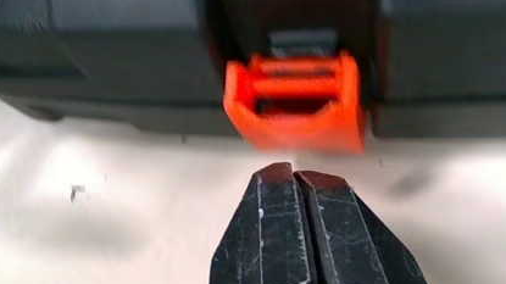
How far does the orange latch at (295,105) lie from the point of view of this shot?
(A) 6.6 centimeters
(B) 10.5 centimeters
(B) 10.5 centimeters
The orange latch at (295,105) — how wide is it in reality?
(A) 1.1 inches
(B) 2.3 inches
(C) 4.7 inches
(A) 1.1 inches
